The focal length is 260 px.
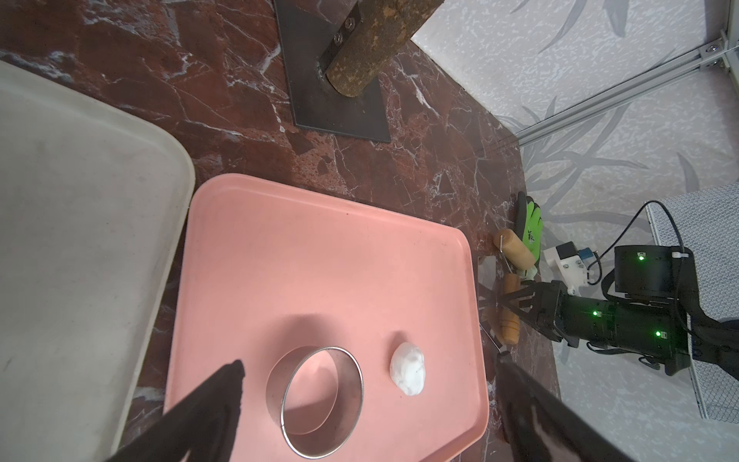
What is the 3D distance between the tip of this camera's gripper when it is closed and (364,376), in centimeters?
18.7

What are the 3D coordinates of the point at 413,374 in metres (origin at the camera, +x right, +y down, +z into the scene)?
(0.047, 0.138, 0.264)

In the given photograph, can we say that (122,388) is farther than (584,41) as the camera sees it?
No

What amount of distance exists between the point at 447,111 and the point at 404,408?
0.457 m

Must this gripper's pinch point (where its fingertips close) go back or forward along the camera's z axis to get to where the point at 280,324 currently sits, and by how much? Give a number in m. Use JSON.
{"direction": "forward", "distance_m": 0.122}

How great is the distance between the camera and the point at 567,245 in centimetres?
43.3

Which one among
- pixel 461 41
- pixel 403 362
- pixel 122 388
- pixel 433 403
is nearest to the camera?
pixel 122 388

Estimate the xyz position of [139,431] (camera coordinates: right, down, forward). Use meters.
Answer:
(-0.136, 0.112, 0.154)

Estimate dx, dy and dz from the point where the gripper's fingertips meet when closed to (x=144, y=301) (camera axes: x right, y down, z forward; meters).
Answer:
(-0.140, -0.008, 0.068)

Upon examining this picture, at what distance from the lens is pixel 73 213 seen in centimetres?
15.3

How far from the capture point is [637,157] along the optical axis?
58.9 cm

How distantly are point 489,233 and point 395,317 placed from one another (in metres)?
0.302

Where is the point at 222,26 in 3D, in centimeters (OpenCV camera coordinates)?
(-13.4, -17.6, 23.9)

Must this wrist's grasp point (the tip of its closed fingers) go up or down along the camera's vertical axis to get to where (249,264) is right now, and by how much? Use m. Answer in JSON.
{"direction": "up", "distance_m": 0.024}

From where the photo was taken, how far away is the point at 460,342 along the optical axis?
0.373 meters

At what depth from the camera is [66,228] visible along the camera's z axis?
0.150 metres

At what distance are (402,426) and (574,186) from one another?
706 mm

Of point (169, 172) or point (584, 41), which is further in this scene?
point (584, 41)

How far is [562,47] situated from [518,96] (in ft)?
0.410

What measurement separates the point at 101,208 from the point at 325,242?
160 mm

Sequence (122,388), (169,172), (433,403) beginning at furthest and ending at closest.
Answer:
1. (433,403)
2. (169,172)
3. (122,388)

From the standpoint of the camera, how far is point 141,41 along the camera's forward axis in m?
0.196

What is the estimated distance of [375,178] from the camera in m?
0.330

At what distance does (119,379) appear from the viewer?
14.9cm

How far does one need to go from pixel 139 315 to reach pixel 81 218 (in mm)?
64

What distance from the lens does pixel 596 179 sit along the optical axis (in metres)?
0.640

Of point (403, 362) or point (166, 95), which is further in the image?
point (403, 362)
